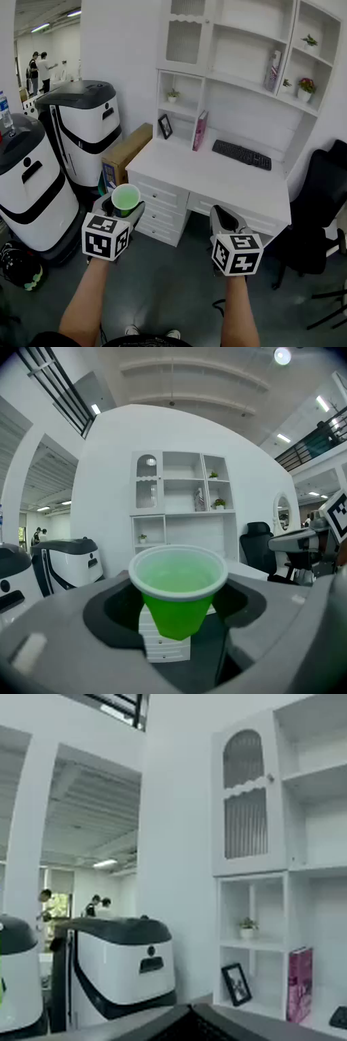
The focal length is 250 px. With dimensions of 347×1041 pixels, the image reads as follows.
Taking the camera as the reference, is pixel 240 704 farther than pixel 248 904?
Yes

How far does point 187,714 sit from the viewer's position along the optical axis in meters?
1.720

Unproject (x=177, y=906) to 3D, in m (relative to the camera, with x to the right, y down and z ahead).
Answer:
(0.024, 0.240, 1.531)

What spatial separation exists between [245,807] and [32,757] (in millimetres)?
1545

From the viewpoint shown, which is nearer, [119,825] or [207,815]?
[207,815]

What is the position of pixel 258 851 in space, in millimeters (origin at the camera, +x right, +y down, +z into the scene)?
(284, -55, 807)

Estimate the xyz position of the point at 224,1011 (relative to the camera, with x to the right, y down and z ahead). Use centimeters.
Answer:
(2.0, 6.0, 9.2)

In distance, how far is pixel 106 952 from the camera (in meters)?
1.100

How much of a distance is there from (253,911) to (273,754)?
0.690 m

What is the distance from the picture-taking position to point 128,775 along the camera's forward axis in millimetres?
2238

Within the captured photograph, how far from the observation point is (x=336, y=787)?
2.507 ft

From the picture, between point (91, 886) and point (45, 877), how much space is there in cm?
88.5

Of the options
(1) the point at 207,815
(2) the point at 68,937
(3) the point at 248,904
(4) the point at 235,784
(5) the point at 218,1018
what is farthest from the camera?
(1) the point at 207,815

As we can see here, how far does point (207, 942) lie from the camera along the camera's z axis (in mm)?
1304

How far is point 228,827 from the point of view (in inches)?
35.95

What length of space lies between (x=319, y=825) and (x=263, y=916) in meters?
0.471

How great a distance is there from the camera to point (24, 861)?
149.2 cm

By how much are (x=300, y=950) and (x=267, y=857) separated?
32.8 cm

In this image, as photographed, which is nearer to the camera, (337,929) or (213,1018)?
(213,1018)

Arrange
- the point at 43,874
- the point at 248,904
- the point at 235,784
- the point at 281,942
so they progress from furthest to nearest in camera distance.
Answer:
the point at 43,874
the point at 248,904
the point at 235,784
the point at 281,942

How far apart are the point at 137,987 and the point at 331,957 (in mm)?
866

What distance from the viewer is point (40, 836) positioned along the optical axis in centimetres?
158.6

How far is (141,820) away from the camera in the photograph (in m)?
2.026
